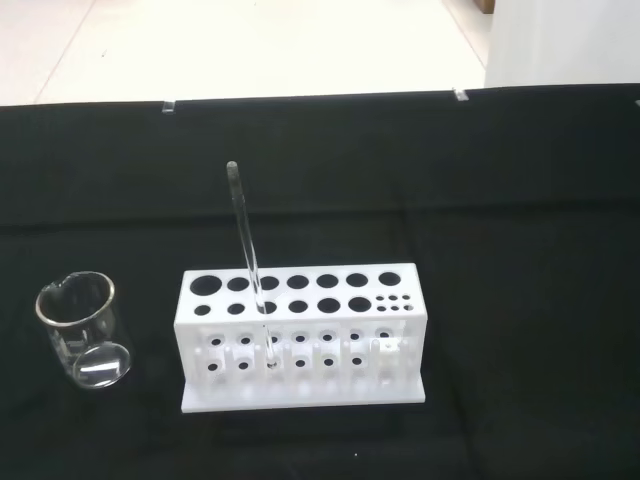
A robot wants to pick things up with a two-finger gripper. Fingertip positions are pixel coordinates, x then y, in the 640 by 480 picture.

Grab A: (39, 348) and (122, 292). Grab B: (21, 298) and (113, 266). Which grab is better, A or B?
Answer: A

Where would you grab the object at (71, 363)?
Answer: [[32, 336], [130, 300]]

